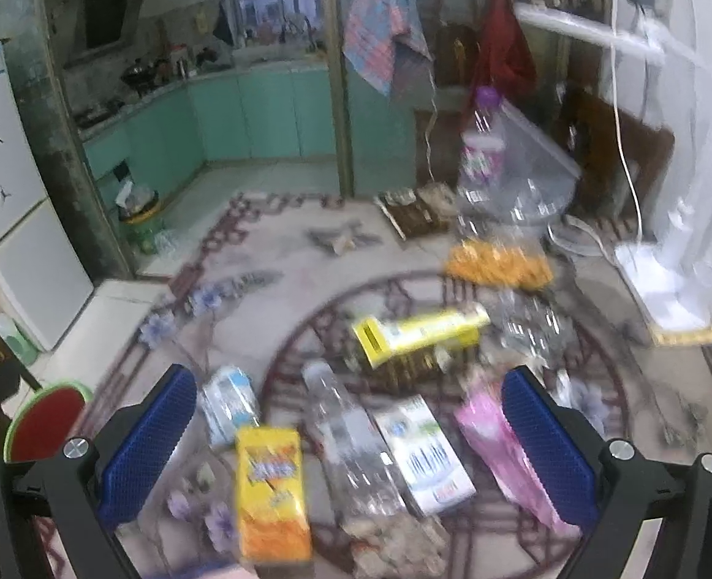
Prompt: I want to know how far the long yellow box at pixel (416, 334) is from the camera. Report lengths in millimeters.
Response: 400mm.

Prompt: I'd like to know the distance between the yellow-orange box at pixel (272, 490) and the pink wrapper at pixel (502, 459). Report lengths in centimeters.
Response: 20.6cm.

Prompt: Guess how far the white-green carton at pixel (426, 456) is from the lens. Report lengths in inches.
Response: 12.2in.

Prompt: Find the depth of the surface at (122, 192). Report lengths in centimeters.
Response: 172.9cm.

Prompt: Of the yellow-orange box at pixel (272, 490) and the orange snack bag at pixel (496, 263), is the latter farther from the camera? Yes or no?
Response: Yes.

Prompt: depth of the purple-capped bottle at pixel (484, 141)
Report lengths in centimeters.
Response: 45.8cm.

